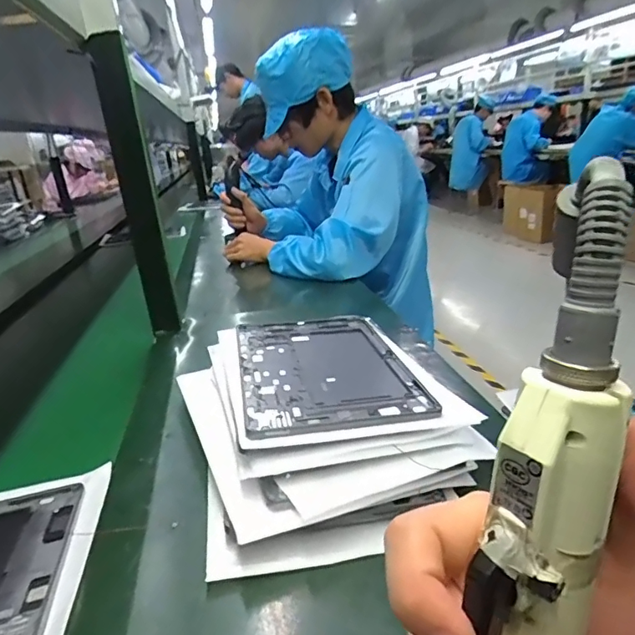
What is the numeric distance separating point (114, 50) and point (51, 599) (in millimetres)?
604

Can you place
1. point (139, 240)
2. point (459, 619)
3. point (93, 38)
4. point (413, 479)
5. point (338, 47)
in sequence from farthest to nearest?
1. point (338, 47)
2. point (139, 240)
3. point (93, 38)
4. point (413, 479)
5. point (459, 619)

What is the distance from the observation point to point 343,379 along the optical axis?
1.575 ft

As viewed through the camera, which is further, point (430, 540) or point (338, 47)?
point (338, 47)

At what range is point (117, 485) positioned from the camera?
1.395 feet

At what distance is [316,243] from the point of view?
3.301 feet

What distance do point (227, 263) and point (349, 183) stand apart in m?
0.351

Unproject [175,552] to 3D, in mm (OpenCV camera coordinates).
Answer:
(-103, 171, 351)

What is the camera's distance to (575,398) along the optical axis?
0.135 m

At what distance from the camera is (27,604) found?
32.6 cm

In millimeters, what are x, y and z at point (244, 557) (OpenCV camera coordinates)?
(-52, 170, 340)

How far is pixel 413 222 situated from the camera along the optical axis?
44.86 inches

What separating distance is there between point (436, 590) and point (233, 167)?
116.0 centimetres

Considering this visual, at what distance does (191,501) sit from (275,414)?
0.098 m

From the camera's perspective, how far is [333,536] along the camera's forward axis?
1.165ft

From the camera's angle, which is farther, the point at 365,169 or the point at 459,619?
the point at 365,169

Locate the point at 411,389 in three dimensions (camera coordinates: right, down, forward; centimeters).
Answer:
(8.8, 6.7, 44.9)

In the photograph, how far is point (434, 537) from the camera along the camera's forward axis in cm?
16.3

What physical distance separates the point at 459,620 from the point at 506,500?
3.8cm

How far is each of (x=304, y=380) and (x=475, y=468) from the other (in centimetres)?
17.5

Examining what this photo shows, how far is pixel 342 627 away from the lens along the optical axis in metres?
0.296

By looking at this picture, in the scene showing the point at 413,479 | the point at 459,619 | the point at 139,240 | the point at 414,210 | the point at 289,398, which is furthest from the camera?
the point at 414,210

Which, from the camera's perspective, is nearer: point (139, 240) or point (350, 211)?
point (139, 240)
